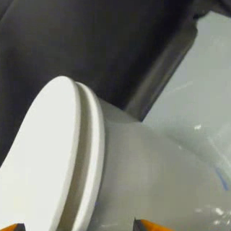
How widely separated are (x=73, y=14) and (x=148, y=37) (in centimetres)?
26.8

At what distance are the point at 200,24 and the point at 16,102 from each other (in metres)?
0.75

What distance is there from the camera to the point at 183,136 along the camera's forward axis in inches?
26.22

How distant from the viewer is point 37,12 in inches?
23.46

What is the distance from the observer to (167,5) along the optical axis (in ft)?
2.44

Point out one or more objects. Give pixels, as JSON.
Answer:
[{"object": "toilet", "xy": [157, 187]}]

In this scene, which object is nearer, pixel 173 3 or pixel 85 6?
pixel 85 6

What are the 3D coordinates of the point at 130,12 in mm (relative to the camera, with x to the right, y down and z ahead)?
(60, -383, 704)

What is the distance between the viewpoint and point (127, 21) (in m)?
0.71

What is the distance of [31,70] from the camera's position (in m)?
0.66

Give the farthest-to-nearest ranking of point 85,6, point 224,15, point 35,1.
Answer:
point 224,15
point 85,6
point 35,1

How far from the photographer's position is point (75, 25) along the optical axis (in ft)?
2.15

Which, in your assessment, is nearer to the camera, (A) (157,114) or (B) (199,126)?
(B) (199,126)

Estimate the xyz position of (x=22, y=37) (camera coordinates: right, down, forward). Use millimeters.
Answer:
(-256, -264, 609)

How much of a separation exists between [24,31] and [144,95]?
18.24 inches

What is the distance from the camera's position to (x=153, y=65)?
81.1 centimetres

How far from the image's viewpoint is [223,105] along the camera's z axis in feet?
1.97

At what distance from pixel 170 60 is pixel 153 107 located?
20.4cm
